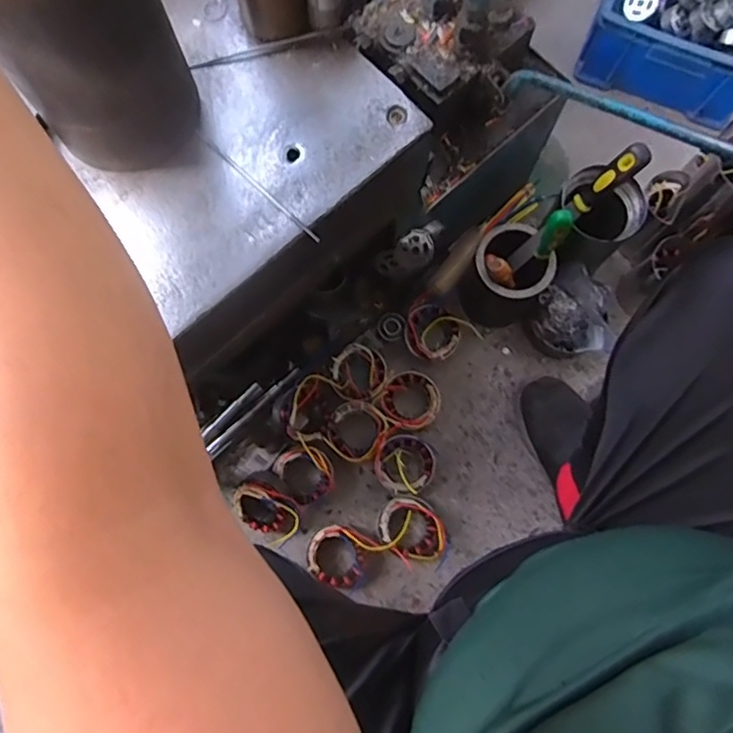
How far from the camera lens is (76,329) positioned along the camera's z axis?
0.173 metres

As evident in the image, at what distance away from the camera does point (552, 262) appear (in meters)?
0.806

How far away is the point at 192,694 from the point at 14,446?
0.273 feet

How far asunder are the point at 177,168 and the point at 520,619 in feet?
1.527

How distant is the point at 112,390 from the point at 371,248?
1.876ft

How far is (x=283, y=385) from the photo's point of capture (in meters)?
0.859

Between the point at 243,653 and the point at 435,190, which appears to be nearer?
the point at 243,653

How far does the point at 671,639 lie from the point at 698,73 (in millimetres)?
954

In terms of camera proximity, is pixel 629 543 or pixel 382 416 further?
pixel 382 416

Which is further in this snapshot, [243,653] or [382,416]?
[382,416]

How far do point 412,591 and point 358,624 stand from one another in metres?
0.387

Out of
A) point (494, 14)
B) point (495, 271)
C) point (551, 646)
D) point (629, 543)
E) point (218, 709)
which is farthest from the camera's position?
point (495, 271)

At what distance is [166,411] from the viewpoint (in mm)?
198

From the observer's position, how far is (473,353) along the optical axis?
0.928 meters

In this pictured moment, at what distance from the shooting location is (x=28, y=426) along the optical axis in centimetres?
15.8

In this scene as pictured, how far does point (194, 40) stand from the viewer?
1.799 ft

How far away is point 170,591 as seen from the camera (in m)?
0.168

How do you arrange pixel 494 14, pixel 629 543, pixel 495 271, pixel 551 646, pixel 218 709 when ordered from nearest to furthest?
pixel 218 709 < pixel 551 646 < pixel 629 543 < pixel 494 14 < pixel 495 271

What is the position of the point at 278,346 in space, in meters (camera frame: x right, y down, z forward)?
(-0.129, -0.030, 0.846)

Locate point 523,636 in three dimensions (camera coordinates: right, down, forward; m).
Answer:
(0.102, 0.175, 0.373)

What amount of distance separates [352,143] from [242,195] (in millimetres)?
112

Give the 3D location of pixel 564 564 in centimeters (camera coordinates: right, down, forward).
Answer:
(14.3, 14.4, 41.6)

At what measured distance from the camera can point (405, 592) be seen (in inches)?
33.62
